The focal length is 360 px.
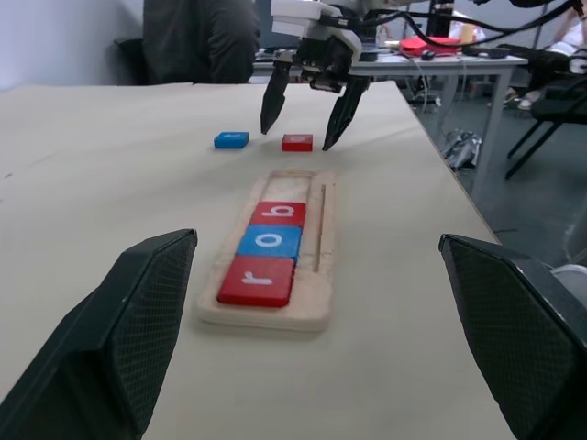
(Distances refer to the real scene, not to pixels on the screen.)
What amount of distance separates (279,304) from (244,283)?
20 mm

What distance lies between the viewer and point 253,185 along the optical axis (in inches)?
11.15

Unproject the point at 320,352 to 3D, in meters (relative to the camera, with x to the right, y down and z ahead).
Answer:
(0.011, 0.051, 0.142)

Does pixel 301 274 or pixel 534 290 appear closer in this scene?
pixel 534 290

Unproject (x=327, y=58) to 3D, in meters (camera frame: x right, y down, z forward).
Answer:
(0.032, -0.149, 0.321)

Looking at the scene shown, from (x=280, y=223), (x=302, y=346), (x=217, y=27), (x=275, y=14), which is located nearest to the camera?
(x=302, y=346)

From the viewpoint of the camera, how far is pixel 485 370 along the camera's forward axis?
0.08 m

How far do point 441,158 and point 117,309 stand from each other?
32.6 centimetres

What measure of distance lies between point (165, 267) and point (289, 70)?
32.3 centimetres

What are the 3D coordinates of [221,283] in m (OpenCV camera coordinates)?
(-0.033, 0.028, 0.170)

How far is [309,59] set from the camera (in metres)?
0.33

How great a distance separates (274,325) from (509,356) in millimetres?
98

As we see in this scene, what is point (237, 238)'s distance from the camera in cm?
20.4

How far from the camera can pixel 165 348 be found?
0.256 feet

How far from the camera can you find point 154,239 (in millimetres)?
86

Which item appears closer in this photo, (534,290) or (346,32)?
(534,290)

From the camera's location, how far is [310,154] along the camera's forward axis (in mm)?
343

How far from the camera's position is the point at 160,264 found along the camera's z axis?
0.08 meters

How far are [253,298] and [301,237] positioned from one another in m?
0.05

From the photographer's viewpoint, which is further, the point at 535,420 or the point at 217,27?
the point at 217,27

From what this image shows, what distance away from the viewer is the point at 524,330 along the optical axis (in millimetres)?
66

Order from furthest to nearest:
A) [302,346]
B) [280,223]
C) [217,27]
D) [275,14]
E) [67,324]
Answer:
[217,27] > [275,14] > [280,223] > [302,346] > [67,324]

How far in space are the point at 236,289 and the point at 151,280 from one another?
91 millimetres
